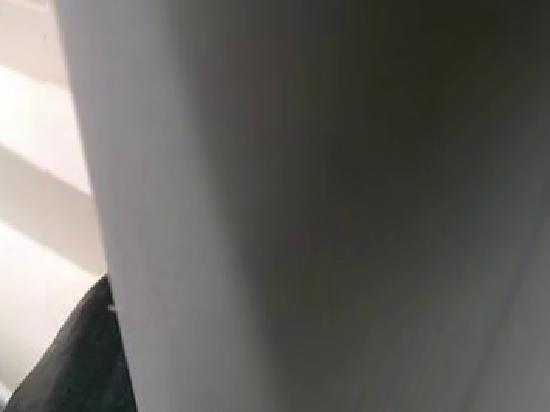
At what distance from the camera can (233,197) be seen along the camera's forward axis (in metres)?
0.051

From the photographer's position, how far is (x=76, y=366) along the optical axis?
6.2 centimetres

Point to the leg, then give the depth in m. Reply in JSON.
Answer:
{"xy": [367, 178], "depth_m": 0.048}

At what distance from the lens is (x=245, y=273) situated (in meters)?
0.054

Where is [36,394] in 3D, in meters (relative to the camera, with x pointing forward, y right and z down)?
(0.060, -0.023, 0.018)

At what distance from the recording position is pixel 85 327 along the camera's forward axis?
6.6 centimetres

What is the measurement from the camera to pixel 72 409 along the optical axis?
0.192 ft

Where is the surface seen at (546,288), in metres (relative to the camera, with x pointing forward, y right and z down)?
(0.056, 0.024, 0.007)

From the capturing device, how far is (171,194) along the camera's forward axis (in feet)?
0.178

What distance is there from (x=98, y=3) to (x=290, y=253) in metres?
0.026

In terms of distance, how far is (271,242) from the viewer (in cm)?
5.2

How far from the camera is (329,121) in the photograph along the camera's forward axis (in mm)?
46
